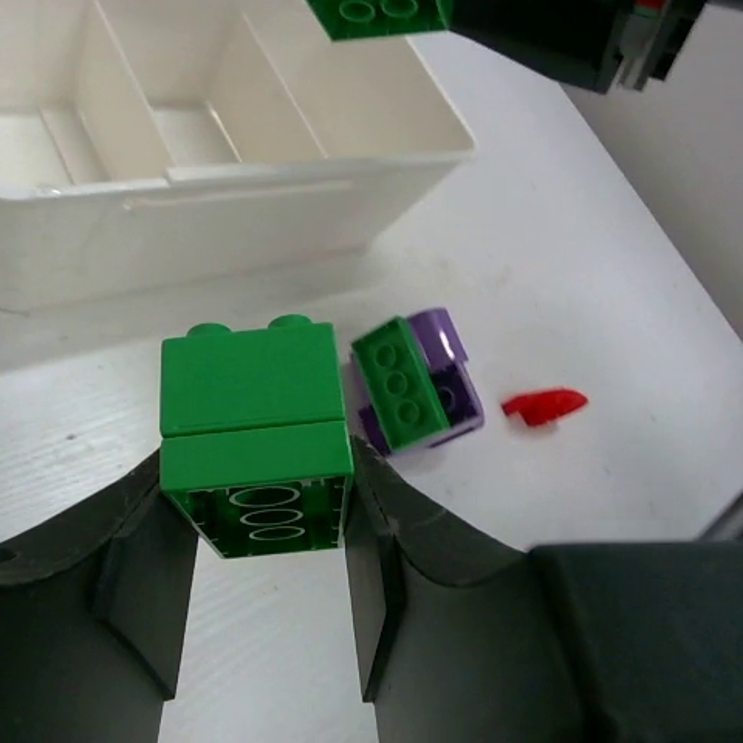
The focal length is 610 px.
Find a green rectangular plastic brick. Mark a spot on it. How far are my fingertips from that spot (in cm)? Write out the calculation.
Where the fingertips would meet: pixel (281, 446), depth ≈ 14.9 cm
Green rectangular plastic brick: pixel (265, 511), depth ≈ 12.9 cm
Forward = object depth - fingertip depth = 12.9 - 14.9 = -2.0 cm
Right of the fingertips ≈ -0.3 cm
Down from the fingertips ≈ 1.2 cm
Distance = √(forward² + right² + down²) = √((-2.0)² + (-0.3)² + 1.2²) = 2.4 cm
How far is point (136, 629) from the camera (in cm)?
8.3
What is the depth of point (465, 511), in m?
0.34
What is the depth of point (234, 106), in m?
0.36
